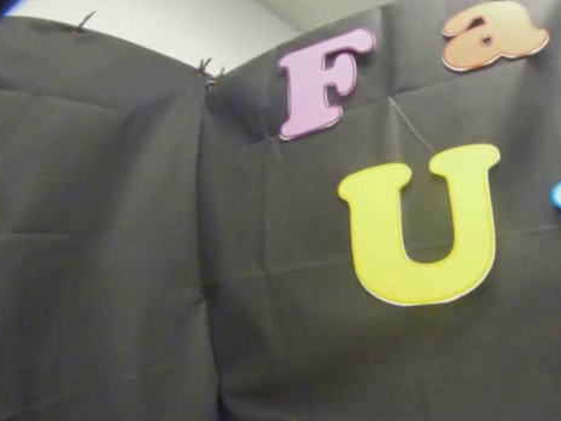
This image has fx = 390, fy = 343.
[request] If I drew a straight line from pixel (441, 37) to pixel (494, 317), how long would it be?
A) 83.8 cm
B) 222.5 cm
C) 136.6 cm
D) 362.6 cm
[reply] A
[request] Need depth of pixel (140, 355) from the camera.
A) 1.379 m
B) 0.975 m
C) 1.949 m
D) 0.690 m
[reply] B
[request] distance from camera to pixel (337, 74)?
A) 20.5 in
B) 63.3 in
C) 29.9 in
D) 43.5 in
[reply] D
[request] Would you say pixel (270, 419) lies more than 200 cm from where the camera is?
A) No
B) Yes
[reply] A
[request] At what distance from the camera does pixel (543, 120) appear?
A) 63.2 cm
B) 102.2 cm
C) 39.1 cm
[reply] A
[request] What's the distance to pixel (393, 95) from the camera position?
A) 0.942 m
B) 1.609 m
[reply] A
